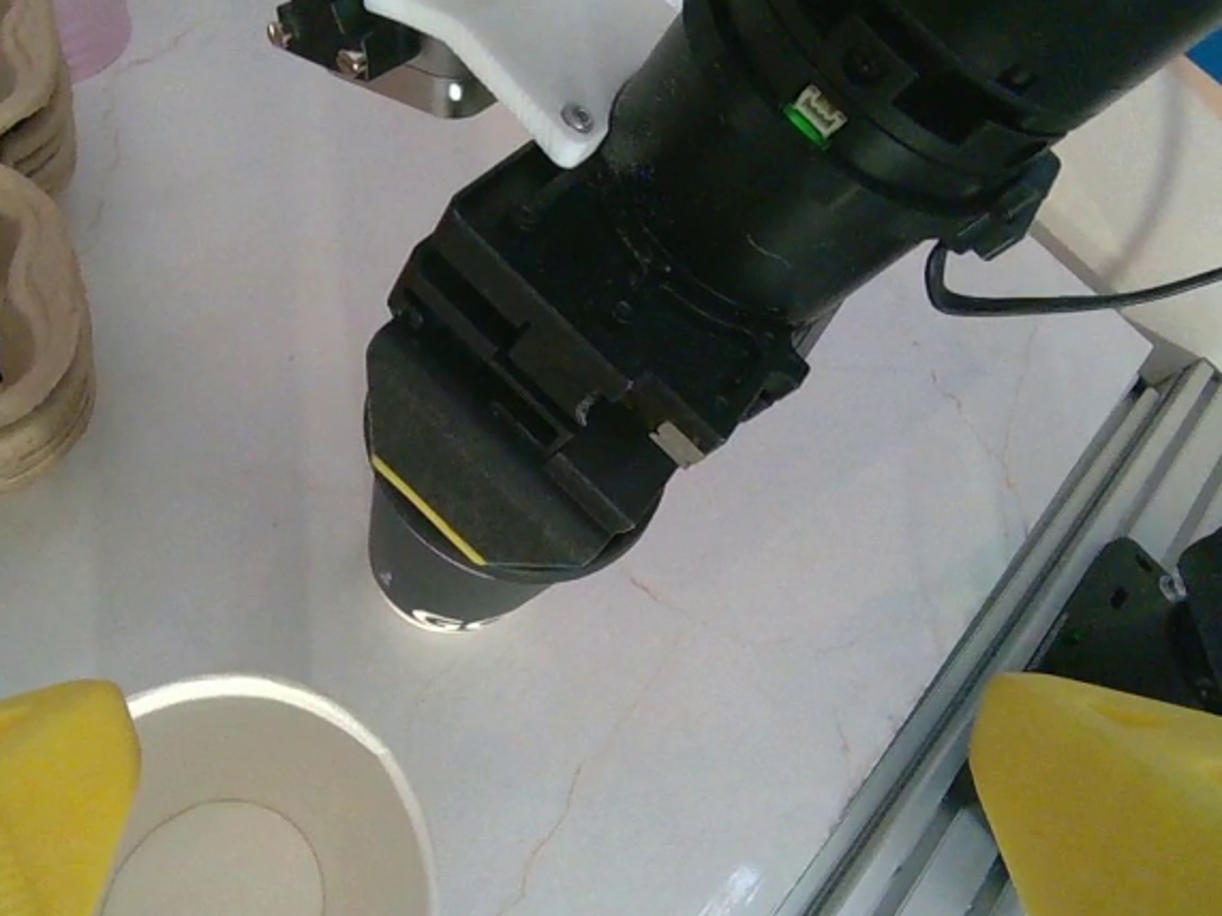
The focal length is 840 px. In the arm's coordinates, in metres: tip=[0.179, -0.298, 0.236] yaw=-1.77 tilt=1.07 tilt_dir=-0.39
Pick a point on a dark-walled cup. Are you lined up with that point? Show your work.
Dark-walled cup: pixel (435, 585)
Going straight down, the gripper lands at: (390, 837)
Gap right in the picture ≈ 0.015 m
Gap up in the picture ≈ 0.074 m
Picture right, in the arm's axes = (cos(yaw), sin(yaw)) = (cos(-1.77), sin(-1.77)) = (-0.198, -0.980)
Picture up, in the arm's axes = (-sin(yaw), cos(yaw)) = (0.980, -0.198)
Move = gap right × picture right + gap up × picture up = 0.015 × (-0.198, -0.980) + 0.074 × (0.980, -0.198) = (0.070, -0.029) m
New position = tip + move = (0.179, -0.298) + (0.070, -0.029) = (0.249, -0.327) m
Distance to move = √(0.070² + (-0.029)²) = 0.076 m
Lined up (within 0.02 m)? 0.076 ≥ 0.02, so no
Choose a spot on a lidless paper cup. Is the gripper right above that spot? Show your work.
Lidless paper cup: pixel (270, 816)
Going straight down, the gripper lands at: (390, 837)
Gap right in the picture ≈ -0.022 m
Gap up in the picture ≈ 0.015 m
Picture right, in the arm's axes = (cos(yaw), sin(yaw)) = (cos(-1.77), sin(-1.77)) = (-0.198, -0.980)
Picture up, in the arm's axes = (-sin(yaw), cos(yaw)) = (0.980, -0.198)
Move = gap right × picture right + gap up × picture up = -0.022 × (-0.198, -0.980) + 0.015 × (0.980, -0.198) = (0.019, 0.019) m
New position = tip + move = (0.179, -0.298) + (0.019, 0.019) = (0.198, -0.279) m
Distance to move = √(0.019² + 0.019²) = 0.027 m
Lined up (within 0.02 m)? 0.027 ≥ 0.02, so no
